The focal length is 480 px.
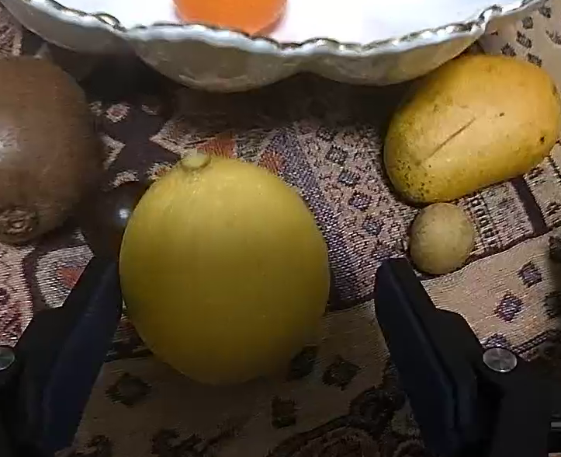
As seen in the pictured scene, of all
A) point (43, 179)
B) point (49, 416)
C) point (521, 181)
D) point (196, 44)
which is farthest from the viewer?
point (521, 181)

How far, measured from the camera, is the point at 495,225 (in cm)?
16.6

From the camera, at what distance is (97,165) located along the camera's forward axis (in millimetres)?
143

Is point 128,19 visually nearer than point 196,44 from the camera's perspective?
No

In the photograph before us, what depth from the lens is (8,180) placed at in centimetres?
11.9

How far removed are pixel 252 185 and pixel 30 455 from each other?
0.241 ft

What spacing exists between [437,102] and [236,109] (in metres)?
0.075

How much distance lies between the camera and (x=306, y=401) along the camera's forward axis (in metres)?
0.143

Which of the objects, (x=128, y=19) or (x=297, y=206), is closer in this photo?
(x=297, y=206)

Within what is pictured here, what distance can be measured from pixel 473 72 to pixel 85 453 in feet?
0.590

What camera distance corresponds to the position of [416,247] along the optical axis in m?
0.151

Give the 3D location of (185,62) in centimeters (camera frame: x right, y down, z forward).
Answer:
(-2.5, -4.2, 11.6)

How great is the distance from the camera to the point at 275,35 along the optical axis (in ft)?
0.587

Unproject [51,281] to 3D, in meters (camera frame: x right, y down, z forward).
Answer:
(-0.076, 0.020, 0.148)

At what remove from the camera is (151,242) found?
105 mm

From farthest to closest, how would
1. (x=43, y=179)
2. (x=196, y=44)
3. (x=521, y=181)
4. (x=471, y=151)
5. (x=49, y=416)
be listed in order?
(x=521, y=181), (x=471, y=151), (x=43, y=179), (x=196, y=44), (x=49, y=416)

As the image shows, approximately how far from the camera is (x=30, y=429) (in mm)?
68

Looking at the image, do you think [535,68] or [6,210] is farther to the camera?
[535,68]

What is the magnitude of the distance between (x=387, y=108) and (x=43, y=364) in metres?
0.152

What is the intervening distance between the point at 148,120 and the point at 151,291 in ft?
0.286

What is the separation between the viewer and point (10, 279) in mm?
146

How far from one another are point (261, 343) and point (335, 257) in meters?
0.054

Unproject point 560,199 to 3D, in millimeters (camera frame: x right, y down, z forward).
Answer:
(114, -7, 171)
